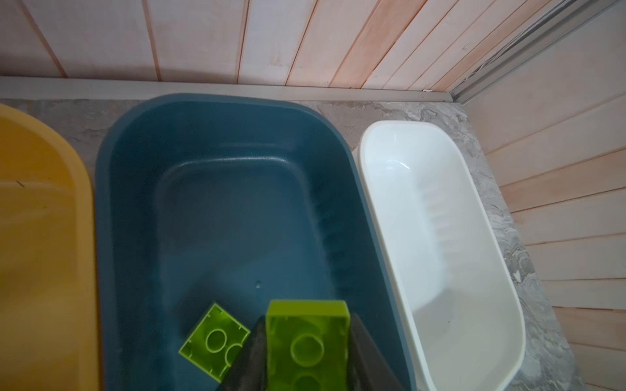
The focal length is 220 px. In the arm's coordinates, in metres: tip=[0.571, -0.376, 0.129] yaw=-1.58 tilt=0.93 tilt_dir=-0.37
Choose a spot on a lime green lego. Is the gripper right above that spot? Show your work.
Lime green lego: pixel (212, 346)
Spot straight below the gripper: (307, 323)
Offset right in the image ≈ -0.032 m
Offset up in the image ≈ -0.019 m
Image right, in the arm's axes = (cos(yaw), sin(yaw)) = (cos(-1.58), sin(-1.58)) = (-0.009, -1.000)
Image up, in the arm's axes = (-sin(yaw), cos(yaw)) = (1.000, -0.009)
Move = offset right × image right + offset up × image up = -0.032 × (-0.009, -1.000) + (-0.019) × (1.000, -0.009) = (-0.019, 0.032) m
New position = tip + move = (0.571, -0.376) + (-0.019, 0.032) = (0.552, -0.344) m
Distance to move = √((-0.019)² + 0.032²) = 0.037 m
Lined up (within 0.02 m)? 0.037 ≥ 0.02, so no
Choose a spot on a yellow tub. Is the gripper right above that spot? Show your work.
Yellow tub: pixel (49, 316)
Spot straight below the gripper: (307, 323)
Offset right in the image ≈ -0.123 m
Offset up in the image ≈ -0.001 m
Image right, in the arm's axes = (cos(yaw), sin(yaw)) = (cos(-1.58), sin(-1.58)) = (-0.009, -1.000)
Image up, in the arm's axes = (-sin(yaw), cos(yaw)) = (1.000, -0.009)
Move = offset right × image right + offset up × image up = -0.123 × (-0.009, -1.000) + (-0.001) × (1.000, -0.009) = (0.000, 0.123) m
New position = tip + move = (0.571, -0.376) + (0.000, 0.123) = (0.571, -0.253) m
Distance to move = √(0.000² + 0.123²) = 0.123 m
Lined up (within 0.02 m)? 0.123 ≥ 0.02, so no
